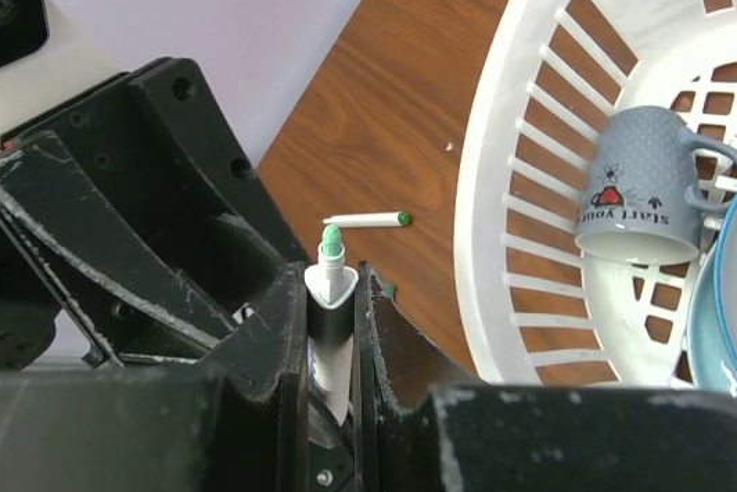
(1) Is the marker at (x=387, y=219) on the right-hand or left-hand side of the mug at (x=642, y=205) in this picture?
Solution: left
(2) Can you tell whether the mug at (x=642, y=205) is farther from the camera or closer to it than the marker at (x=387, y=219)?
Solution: closer
